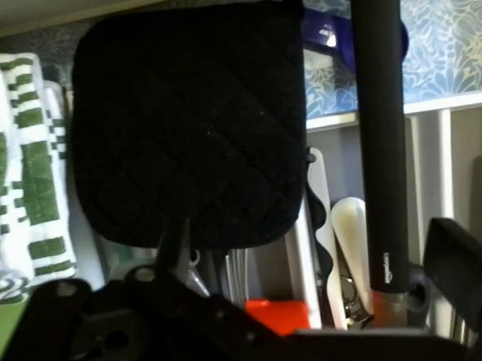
What's the minimum gripper opening that fits around the black pot holder at pixel (x=190, y=123)? roughly 16.7 centimetres
Could you tell me how far apart the black pot holder at pixel (x=190, y=123) and the long dark handle at pixel (x=380, y=128) really are? roughly 12.3 centimetres
depth from camera for the drawer at pixel (x=467, y=38) roughly 31.9 centimetres
How far back from the lens is the black pot holder at pixel (x=190, y=123)? roughly 29.5 centimetres
Checking: how far is the long dark handle at pixel (x=380, y=128) from my camera right now? roughly 28.5 centimetres
